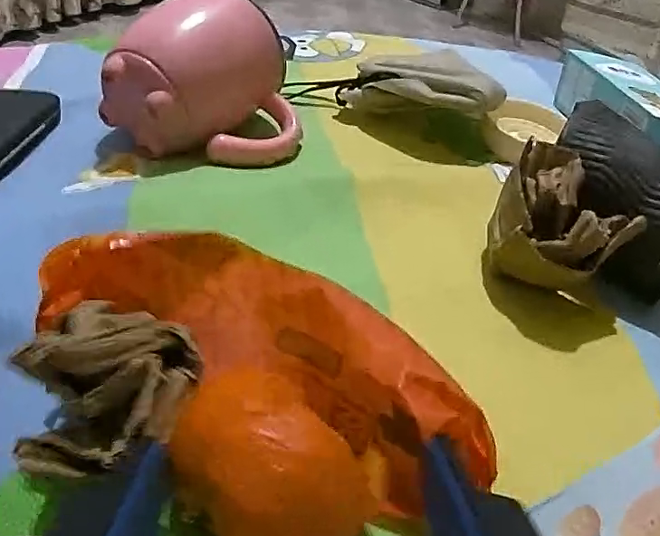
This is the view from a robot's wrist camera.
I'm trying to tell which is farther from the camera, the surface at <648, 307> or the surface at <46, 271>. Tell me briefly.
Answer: The surface at <648, 307>, I'd say.
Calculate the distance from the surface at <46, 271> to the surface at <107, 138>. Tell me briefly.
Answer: Somewhere around 5.2 in.
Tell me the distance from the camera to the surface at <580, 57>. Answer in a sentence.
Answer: I'd estimate 13.8 in.
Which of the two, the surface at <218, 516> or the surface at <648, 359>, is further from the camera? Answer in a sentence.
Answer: The surface at <648, 359> sits farther back.
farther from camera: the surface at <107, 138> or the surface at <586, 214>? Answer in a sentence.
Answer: The surface at <107, 138> is the farther one.
